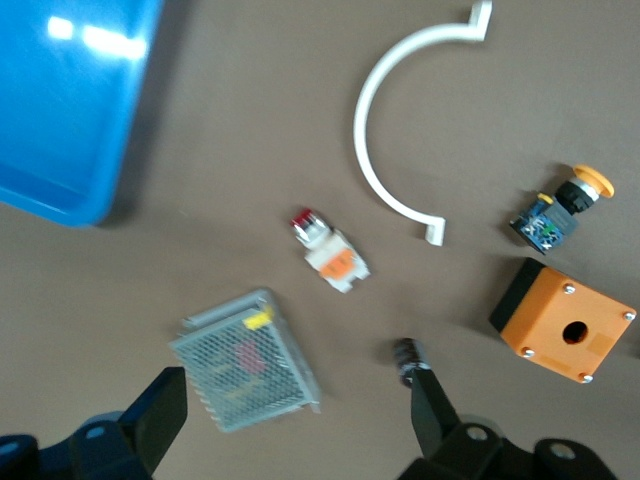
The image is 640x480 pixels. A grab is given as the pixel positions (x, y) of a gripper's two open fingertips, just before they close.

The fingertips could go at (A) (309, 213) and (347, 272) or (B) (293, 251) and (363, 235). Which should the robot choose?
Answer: B

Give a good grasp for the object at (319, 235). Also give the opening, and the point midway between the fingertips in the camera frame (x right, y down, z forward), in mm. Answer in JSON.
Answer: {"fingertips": [[304, 265], [352, 227]], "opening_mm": 59, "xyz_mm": [4, 2, 368]}

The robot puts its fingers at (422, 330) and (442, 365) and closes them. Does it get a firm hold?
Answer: No

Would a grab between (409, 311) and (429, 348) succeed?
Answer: No

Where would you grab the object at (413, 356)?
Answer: [[387, 365], [425, 342]]

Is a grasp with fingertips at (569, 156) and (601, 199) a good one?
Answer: Yes

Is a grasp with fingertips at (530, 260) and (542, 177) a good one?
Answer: No

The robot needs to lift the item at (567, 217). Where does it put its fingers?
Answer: [[530, 169], [581, 237]]

